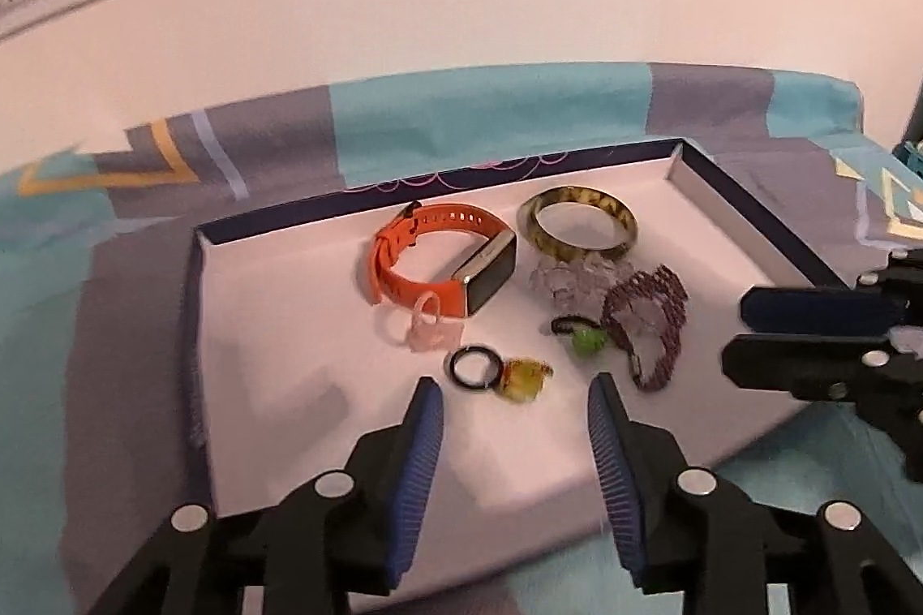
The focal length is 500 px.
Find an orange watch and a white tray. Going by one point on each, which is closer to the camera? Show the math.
Orange watch: at (489, 268), depth ≈ 21.8 cm
White tray: at (304, 367), depth ≈ 19.3 cm
Comparison: 19.3 < 21.8
Closer to the camera: white tray
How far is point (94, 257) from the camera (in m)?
0.219
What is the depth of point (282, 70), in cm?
28.1
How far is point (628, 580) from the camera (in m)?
0.143
